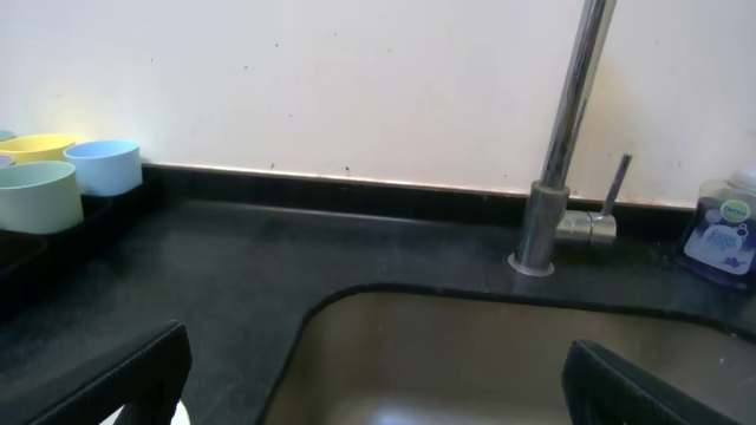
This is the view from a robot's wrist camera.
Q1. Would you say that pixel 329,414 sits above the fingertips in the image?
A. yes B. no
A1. B

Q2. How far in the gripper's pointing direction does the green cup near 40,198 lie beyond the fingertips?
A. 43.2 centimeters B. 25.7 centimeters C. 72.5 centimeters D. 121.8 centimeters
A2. B

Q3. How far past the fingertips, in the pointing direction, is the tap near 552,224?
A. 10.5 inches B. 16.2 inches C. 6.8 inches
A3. A

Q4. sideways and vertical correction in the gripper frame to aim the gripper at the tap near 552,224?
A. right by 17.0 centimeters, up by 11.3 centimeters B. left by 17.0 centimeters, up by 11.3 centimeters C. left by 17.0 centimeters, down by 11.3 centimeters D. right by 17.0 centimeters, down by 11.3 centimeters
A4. D

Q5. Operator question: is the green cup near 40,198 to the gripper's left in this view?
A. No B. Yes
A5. B

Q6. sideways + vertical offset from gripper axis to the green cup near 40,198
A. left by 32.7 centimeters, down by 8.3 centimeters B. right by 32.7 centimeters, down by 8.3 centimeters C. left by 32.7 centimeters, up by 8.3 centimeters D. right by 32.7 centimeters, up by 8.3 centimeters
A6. A

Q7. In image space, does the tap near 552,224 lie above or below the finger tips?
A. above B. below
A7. A

